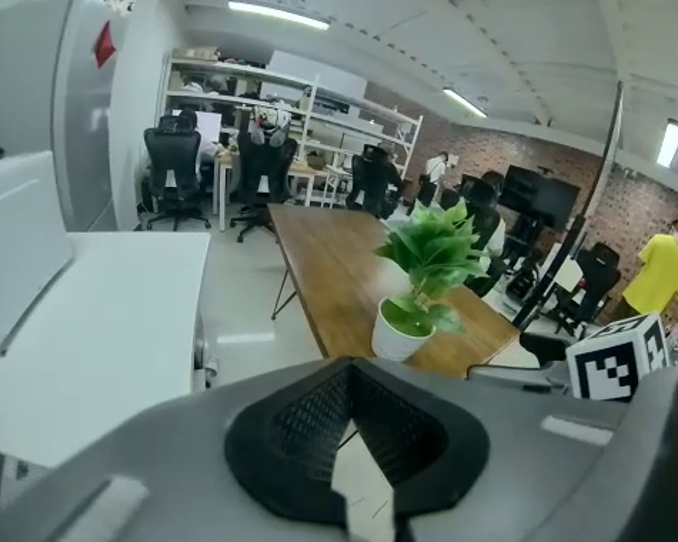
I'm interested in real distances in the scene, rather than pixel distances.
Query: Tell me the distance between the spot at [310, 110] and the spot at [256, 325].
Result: 346.9 centimeters
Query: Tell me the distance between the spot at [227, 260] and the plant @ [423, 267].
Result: 202.9 centimeters
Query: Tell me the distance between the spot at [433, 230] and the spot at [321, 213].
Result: 82.2 centimeters
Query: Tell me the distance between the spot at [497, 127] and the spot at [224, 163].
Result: 576.2 centimeters
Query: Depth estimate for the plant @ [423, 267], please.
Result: 28.8 centimeters
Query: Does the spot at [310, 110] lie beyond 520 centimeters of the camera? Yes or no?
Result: no
